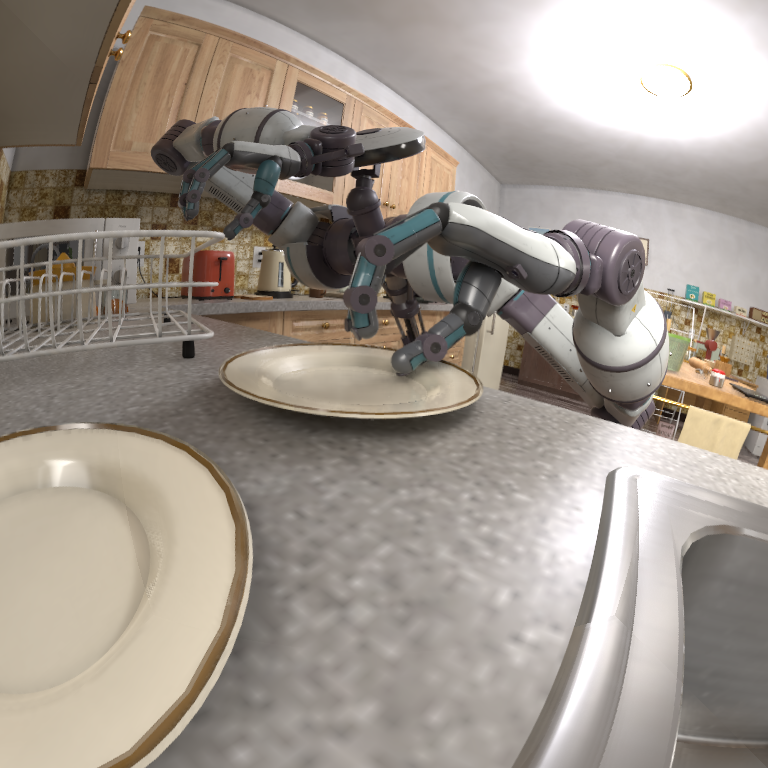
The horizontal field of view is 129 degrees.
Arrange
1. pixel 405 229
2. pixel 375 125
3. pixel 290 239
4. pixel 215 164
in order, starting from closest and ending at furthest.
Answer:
1. pixel 405 229
2. pixel 215 164
3. pixel 290 239
4. pixel 375 125

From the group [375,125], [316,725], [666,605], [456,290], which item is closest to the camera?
[316,725]

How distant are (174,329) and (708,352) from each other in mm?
2722

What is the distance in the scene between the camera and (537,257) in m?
0.25

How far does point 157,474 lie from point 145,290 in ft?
5.41

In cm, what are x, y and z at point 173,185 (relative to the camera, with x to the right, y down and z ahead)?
(-91.5, -86.2, 111.1)

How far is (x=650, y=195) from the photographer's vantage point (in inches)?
112.61

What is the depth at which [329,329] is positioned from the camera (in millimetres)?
1562

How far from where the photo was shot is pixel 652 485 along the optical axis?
135 millimetres

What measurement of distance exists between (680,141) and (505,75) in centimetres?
162.8

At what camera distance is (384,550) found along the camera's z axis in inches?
3.91

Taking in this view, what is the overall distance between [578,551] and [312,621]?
0.09m

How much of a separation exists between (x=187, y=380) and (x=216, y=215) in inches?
65.04

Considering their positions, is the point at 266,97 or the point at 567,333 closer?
the point at 567,333

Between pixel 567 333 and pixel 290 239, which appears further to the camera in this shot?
pixel 290 239

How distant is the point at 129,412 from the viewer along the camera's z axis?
16.9cm

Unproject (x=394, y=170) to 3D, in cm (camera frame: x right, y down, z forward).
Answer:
(6.9, -139.7, 193.6)

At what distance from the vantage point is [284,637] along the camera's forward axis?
0.209 ft

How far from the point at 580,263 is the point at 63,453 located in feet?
1.21

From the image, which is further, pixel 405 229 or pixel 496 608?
pixel 405 229

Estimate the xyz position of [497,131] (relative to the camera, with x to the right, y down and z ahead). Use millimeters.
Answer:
(1107, -2462, 2568)

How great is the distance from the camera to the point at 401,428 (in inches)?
7.69

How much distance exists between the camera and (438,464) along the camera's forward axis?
0.517ft
